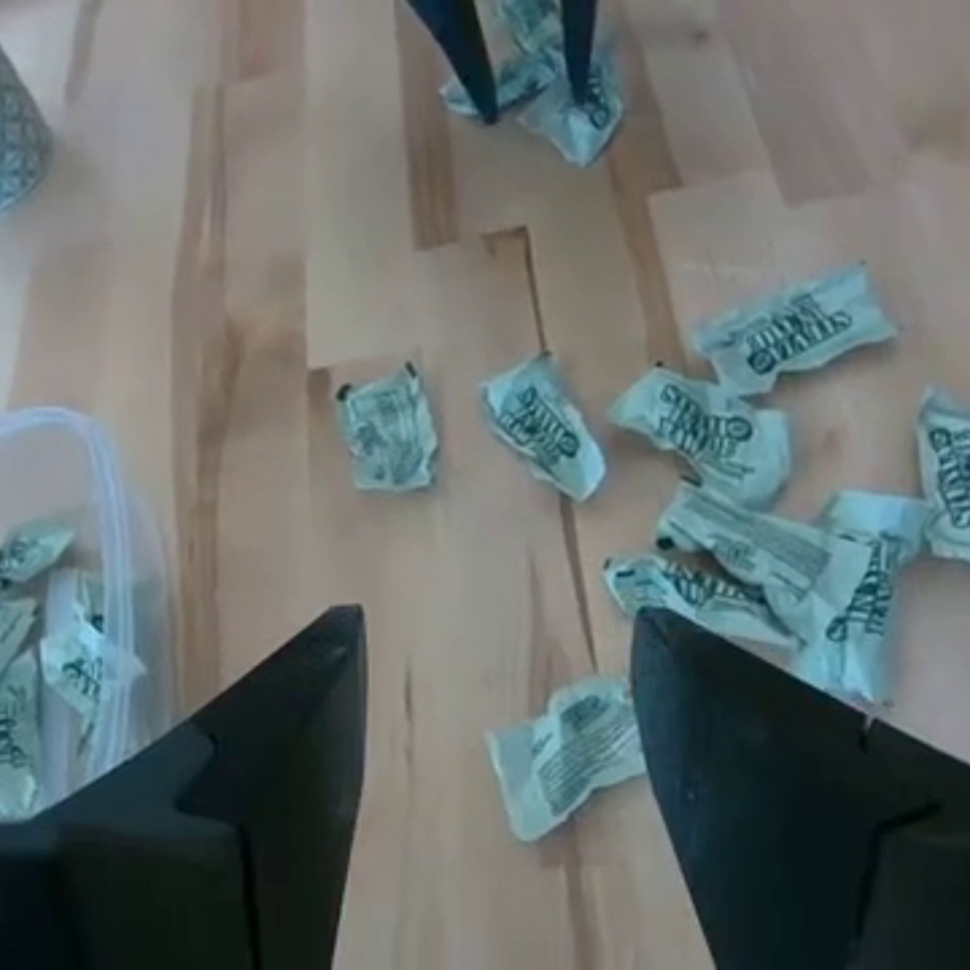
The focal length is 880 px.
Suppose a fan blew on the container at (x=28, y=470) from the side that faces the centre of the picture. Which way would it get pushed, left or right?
left
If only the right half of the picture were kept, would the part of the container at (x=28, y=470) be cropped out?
yes
